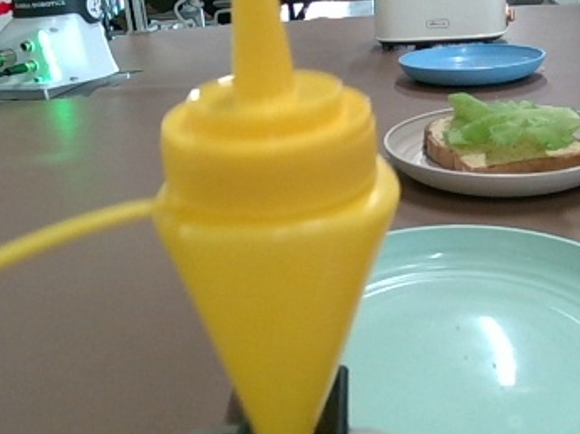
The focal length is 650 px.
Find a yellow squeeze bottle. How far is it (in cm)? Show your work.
Position in the image: (275, 203)
Edges: (181, 277), (398, 198)
Span in pixels = sqrt((398 - 181)^2 + (277 - 198)^2) = 231 px
Real span ≈ 3.5 cm
Depth = focal length * real span / span in pixels = 650 * 3.5 / 231 = 9.8 cm
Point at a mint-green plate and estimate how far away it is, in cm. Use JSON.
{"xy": [518, 349], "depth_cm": 30.2}
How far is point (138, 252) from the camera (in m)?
0.440
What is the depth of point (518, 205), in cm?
47.5
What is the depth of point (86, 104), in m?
0.869
